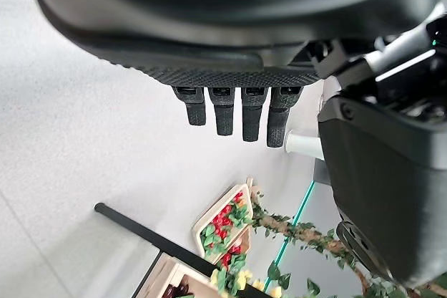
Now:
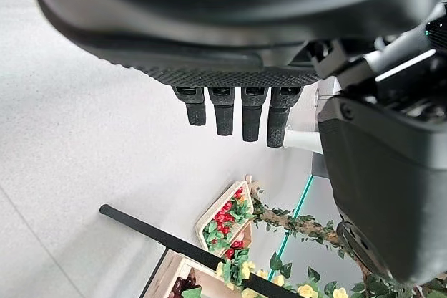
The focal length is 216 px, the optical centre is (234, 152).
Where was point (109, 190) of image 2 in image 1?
[105, 188]
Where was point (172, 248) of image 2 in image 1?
[166, 252]
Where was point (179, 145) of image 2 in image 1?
[179, 145]
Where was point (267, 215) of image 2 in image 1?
[266, 221]
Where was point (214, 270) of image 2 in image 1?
[209, 277]
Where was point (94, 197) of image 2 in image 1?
[90, 194]
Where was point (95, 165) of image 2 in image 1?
[92, 162]
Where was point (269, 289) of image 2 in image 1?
out of view
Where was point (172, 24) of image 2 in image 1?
on the gripper
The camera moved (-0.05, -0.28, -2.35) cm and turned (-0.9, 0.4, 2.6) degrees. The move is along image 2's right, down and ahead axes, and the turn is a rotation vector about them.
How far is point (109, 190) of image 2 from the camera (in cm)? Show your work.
Match in image 1: (105, 188)
Lens distortion: small
With the camera's turn undone = (105, 188) rotated by (0.9, -0.4, -2.6) degrees = (105, 191)
Disparity in x = 105 - 109 = -4 px, too small to triangulate
Depth ≈ 75.5 cm
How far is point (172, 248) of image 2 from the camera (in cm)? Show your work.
Match in image 1: (166, 252)
Lens distortion: small
With the camera's turn undone = (166, 252) rotated by (0.9, -0.4, -2.6) degrees = (169, 251)
Disparity in x = 169 - 172 = -3 px, too small to triangulate
Depth ≈ 57.6 cm
